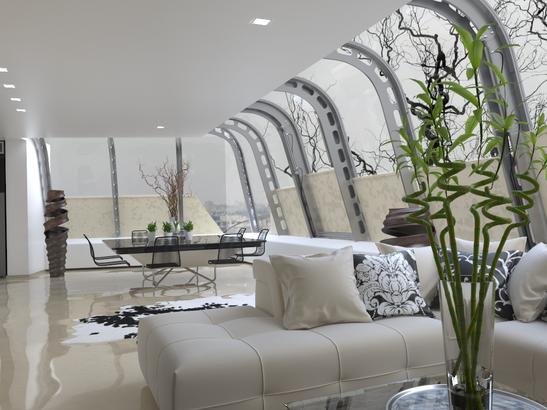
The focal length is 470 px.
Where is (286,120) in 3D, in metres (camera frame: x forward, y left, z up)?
(8.70, -0.24, 1.54)

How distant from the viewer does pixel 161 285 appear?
8.31 meters

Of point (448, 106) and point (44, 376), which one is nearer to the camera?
point (44, 376)

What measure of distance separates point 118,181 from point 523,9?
31.0 ft

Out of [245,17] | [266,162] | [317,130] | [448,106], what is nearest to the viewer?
[245,17]

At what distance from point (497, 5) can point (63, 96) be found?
5438 mm

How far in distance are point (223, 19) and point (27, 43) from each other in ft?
6.47

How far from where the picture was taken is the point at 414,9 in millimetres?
4792

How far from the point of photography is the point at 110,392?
3.28m

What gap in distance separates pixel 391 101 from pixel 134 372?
14.8ft

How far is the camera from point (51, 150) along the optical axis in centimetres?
1099

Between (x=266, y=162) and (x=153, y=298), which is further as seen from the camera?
(x=266, y=162)

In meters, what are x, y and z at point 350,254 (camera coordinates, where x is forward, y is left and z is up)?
(3.30, -0.53, -0.35)

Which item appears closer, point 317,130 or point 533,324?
point 533,324

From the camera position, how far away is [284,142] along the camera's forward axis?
877 cm

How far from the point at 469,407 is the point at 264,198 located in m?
9.63

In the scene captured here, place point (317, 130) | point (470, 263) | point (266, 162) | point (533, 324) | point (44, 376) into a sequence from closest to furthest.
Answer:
point (533, 324)
point (470, 263)
point (44, 376)
point (317, 130)
point (266, 162)

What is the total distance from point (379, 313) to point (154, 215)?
30.5 ft

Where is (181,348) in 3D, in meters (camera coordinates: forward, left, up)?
(2.58, 0.50, -0.78)

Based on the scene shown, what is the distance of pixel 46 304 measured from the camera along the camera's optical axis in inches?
267

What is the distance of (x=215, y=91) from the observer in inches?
255

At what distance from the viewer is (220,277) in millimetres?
9096

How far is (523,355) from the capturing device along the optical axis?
8.56 feet
